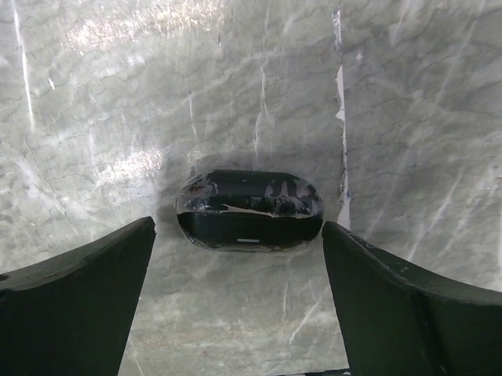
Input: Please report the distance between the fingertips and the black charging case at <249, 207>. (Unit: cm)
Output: 2
